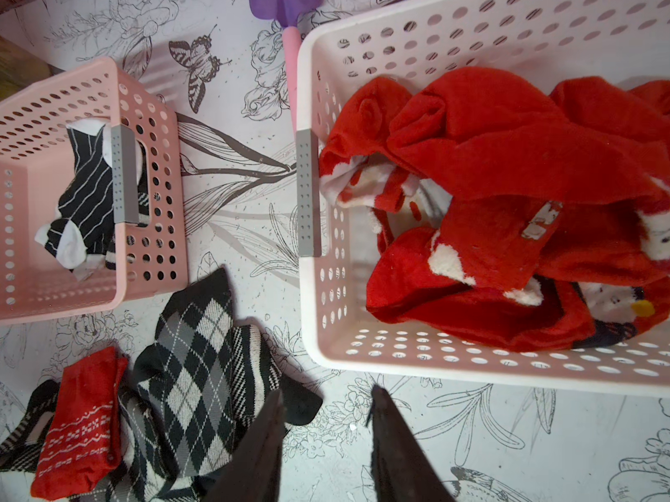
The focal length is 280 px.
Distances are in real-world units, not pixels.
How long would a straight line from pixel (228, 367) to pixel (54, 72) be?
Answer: The actual distance between pixel (228, 367) and pixel (54, 72) is close to 18.4 in.
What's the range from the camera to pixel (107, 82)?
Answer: From the look of it, pixel (107, 82) is 10.4 in from the camera.
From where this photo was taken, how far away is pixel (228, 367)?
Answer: The distance from the camera to pixel (228, 367) is 10.4 in.
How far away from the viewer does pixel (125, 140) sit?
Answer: The distance between the lens and pixel (125, 140) is 9.2 in.
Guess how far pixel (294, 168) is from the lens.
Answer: From the look of it, pixel (294, 168) is 11.0 in from the camera.
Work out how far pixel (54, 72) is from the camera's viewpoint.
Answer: Pixel (54, 72) is at a depth of 15.1 in.
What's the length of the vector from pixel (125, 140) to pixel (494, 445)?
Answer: distance from pixel (125, 140) to pixel (494, 445) is roughly 15.0 in
